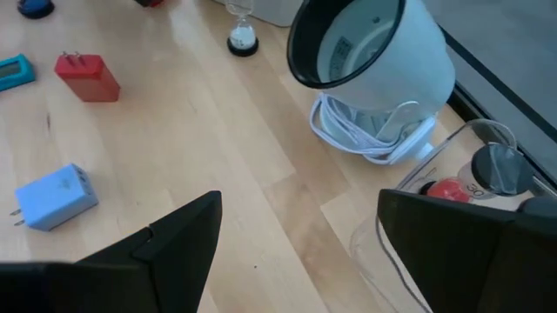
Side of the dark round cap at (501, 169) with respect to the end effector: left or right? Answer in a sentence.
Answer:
To reach the dark round cap at (501, 169), the hand has to go right.
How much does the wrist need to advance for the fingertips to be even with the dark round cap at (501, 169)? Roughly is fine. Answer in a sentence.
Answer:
Looking down the gripper's axis, the fingertips are behind the dark round cap at (501, 169) by 12 centimetres.
